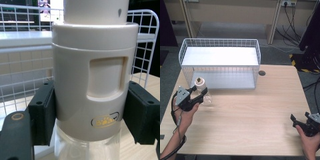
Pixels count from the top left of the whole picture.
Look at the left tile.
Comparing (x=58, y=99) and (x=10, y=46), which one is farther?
(x=10, y=46)

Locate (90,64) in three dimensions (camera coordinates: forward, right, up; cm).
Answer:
(6.5, 0.5, 0.7)

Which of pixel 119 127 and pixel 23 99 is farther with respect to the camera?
pixel 23 99

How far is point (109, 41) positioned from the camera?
2.41 inches

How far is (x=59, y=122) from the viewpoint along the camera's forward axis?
8.4 centimetres

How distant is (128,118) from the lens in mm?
86

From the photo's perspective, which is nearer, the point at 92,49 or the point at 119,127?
the point at 92,49

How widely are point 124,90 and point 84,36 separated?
0.04 m

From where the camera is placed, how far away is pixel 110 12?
2.58 inches

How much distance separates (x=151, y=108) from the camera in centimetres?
7.0

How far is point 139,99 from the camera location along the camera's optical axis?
76mm

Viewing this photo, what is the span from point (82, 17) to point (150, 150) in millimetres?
296

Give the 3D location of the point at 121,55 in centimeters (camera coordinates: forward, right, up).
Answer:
(6.5, 1.9, 1.1)

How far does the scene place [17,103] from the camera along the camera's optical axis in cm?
39.9

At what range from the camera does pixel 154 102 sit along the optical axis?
7.2 centimetres

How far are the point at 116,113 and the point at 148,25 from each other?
138.0 centimetres

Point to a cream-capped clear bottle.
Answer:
(93, 90)

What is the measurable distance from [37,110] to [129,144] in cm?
27.3
